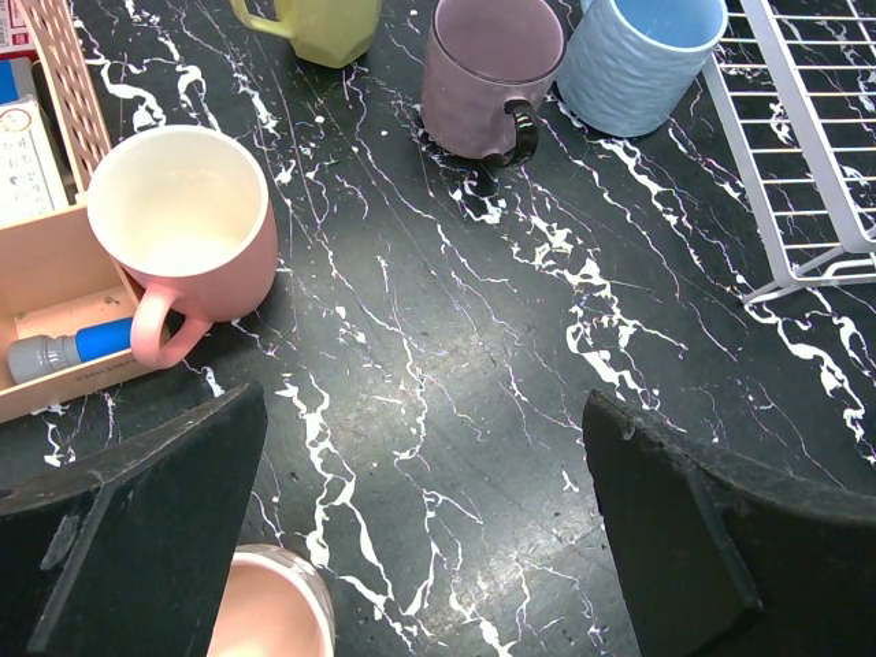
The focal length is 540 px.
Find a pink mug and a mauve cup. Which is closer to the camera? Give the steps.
Pink mug: pixel (181, 212), depth ≈ 30.0 cm
Mauve cup: pixel (494, 51), depth ≈ 38.4 cm
Compare the depths: 30.0 < 38.4
Answer: pink mug
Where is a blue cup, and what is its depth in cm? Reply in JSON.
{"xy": [637, 54], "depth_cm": 36.5}
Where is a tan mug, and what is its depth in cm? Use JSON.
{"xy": [330, 33], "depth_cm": 37.3}
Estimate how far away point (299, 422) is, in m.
0.33
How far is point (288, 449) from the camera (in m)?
0.32
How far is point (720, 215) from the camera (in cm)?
42.6
